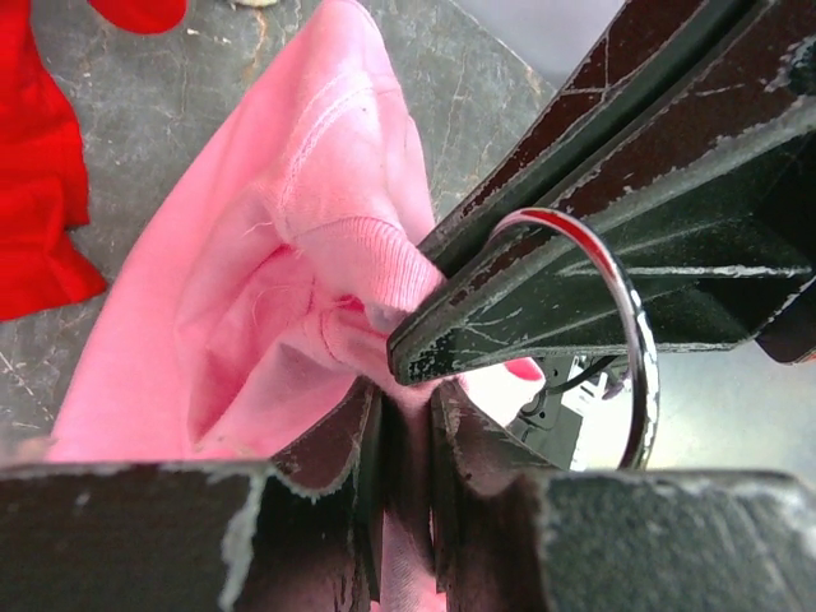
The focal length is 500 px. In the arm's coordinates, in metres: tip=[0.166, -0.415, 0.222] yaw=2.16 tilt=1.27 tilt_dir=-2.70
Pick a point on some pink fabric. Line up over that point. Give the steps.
Pink fabric: at (301, 194)
Where the gripper would land: (407, 369)
Offset right in the image ~ -0.043 m
Offset up in the image ~ 0.026 m
Image right, in the arm's axes = (cos(yaw), sin(yaw)) = (cos(2.16), sin(2.16)) = (-0.556, 0.831)
Image up, in the arm's axes = (-sin(yaw), cos(yaw)) = (-0.831, -0.556)
Move = offset right * image right + offset up * image up = -0.043 * (-0.556, 0.831) + 0.026 * (-0.831, -0.556) = (0.002, -0.050) m
Target = tip + move = (0.166, -0.415) + (0.002, -0.050) = (0.168, -0.465) m
Length of the move = sqrt(0.002**2 + (-0.050)**2) = 0.050 m
Already lined up (within 0.02 m)? 0.050 >= 0.02, so no
